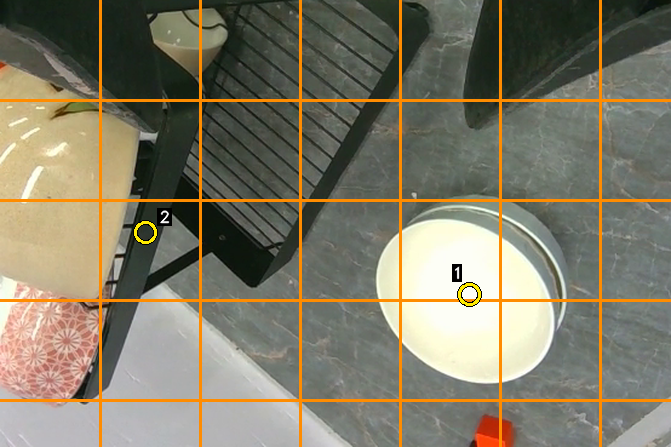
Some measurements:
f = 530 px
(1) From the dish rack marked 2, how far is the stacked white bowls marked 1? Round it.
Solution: Around 21 cm.
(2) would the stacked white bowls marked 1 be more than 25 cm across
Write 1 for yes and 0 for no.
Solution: 0
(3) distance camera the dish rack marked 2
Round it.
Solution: Around 24 cm.
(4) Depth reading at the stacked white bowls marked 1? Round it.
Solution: Around 34 cm.
